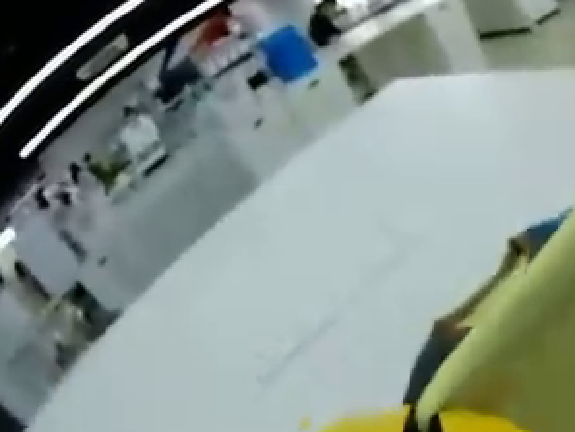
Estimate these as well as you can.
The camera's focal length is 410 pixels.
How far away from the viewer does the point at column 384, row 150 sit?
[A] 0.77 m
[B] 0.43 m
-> A
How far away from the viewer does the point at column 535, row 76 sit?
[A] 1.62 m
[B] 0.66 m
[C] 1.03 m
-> B
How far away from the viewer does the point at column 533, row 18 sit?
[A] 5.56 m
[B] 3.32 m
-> B
